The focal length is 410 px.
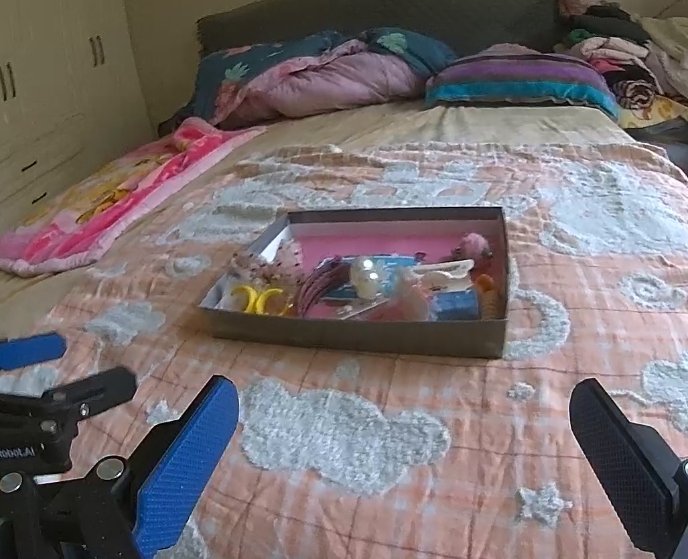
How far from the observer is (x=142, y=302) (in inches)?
20.21

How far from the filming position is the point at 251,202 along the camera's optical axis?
744 millimetres

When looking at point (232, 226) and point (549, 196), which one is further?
point (232, 226)

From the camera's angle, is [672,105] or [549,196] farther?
[672,105]

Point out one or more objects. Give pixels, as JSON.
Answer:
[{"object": "yellow rings", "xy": [260, 299]}, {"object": "pink blanket", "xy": [106, 204]}]

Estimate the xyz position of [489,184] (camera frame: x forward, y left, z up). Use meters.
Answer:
(0.636, -0.237, 0.157)

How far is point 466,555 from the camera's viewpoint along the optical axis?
0.203m

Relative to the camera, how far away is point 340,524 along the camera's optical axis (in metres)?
0.238

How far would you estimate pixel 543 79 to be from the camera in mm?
1064

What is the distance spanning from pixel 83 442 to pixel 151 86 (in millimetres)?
3023

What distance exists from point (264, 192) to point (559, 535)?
0.725 metres

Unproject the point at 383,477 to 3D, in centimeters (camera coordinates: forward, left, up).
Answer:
(26.2, -2.4, -13.8)

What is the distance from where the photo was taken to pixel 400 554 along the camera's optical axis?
21.3 cm

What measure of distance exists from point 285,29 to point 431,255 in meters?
2.116

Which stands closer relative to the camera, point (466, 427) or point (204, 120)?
point (466, 427)

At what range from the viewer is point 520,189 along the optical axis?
1.974 ft

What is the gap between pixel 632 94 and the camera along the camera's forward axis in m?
1.189

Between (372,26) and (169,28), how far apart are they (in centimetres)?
151.8
